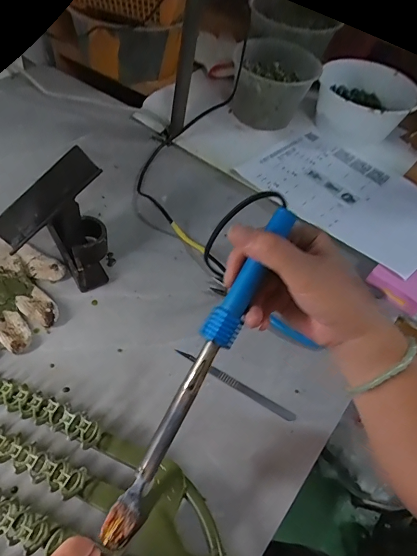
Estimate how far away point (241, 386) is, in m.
0.420
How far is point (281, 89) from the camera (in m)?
0.657
